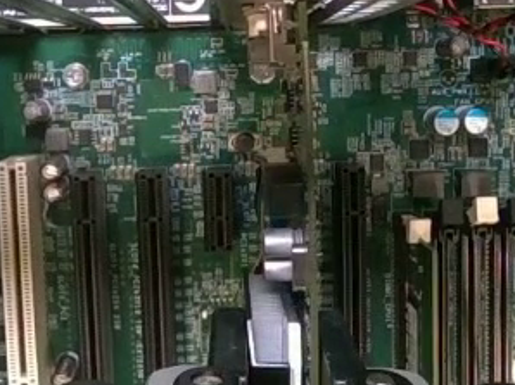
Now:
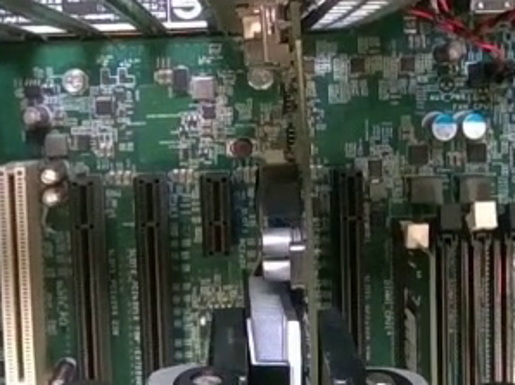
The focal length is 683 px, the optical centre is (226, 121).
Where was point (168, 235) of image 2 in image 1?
[170, 230]
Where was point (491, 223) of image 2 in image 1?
[493, 218]
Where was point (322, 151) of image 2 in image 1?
[324, 145]
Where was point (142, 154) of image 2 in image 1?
[143, 149]
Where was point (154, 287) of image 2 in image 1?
[156, 281]
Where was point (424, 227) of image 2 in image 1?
[426, 222]
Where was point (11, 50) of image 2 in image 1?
[10, 44]
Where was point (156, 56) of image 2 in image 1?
[157, 49]
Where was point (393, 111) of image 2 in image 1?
[395, 105]
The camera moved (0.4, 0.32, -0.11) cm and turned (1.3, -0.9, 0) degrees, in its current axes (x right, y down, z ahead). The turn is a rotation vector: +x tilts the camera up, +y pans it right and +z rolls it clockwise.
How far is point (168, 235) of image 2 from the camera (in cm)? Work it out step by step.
Same point in image 1: (170, 230)
Lens distortion: small
Corrected for the turn = (170, 230) rotated by (-1.3, 0.9, 0) degrees = (181, 246)
Shift in x = 181 - 168 = 13 px
Pixels from centre = 181 - 226 = -45 px
Depth = (focal length * move right - pixels from centre * move ahead) / shift = (683 * 0.4 - (-45) * (-0.11)) / 13 = (273.2 - 4.95) / 13 = 268.25 / 13 = 20.6 cm
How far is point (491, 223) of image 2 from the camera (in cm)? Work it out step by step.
Same point in image 1: (493, 218)
Lens distortion: small
Corrected for the turn = (493, 218) rotated by (-1.3, 0.9, 0) degrees = (506, 235)
Shift in x = 506 - 491 = 15 px
Pixels from centre = 506 - 226 = 280 px
Depth = (focal length * move right - pixels from centre * move ahead) / shift = (683 * 0.4 - 280 * (-0.11)) / 15 = (273.2 - (-30.8)) / 15 = 304 / 15 = 20.3 cm
